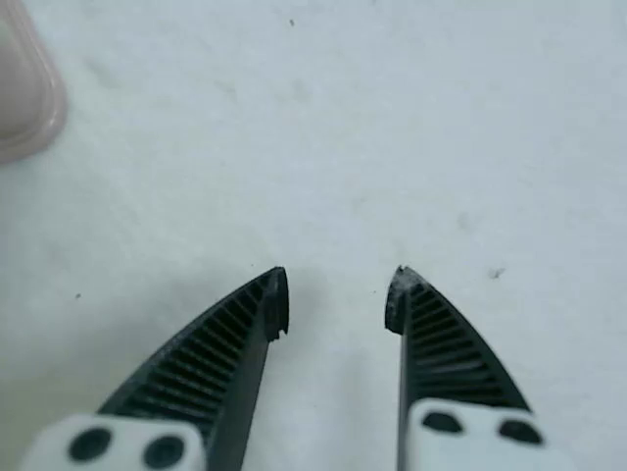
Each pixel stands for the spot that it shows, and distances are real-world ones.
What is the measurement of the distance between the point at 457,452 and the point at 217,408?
4.5 cm

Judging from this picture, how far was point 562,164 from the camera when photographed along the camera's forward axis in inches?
8.43

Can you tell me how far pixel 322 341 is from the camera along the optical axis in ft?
0.569

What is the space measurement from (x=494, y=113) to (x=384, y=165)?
63 millimetres

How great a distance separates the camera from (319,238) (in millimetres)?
179

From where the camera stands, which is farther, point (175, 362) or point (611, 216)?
point (611, 216)

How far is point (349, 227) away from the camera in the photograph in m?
0.183

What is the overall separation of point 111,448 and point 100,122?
13.2 centimetres

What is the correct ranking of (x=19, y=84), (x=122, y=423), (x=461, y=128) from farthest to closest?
(x=461, y=128) > (x=19, y=84) > (x=122, y=423)

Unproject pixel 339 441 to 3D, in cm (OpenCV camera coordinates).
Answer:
(0.6, 7.8, 16.9)

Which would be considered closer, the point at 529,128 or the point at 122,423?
the point at 122,423

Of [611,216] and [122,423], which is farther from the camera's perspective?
[611,216]

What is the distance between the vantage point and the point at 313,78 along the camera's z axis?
0.191 metres

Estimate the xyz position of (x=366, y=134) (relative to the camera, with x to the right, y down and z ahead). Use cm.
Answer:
(1.9, -4.4, 19.2)

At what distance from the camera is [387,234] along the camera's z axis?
0.613 ft

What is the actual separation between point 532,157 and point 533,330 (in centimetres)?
8.0

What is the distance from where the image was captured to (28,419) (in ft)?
0.480

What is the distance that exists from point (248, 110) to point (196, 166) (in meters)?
0.032

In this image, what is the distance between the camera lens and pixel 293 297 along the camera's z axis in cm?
17.3

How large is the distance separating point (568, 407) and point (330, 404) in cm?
10.7

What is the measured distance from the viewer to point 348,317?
0.177 metres

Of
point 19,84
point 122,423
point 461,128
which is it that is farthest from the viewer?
point 461,128

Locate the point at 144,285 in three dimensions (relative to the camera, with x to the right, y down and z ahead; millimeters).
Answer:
(-65, 18, 161)
